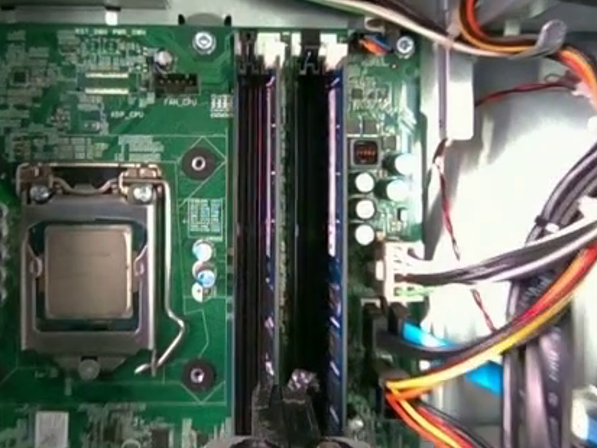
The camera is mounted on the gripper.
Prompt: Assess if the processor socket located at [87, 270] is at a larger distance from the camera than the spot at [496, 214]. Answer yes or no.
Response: No

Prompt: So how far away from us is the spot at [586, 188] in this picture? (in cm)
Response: ~17 centimetres

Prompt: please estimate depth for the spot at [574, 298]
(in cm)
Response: ~17 centimetres

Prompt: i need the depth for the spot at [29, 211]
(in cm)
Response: ~19 centimetres

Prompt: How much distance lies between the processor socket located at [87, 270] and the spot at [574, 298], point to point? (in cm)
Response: ~15 centimetres

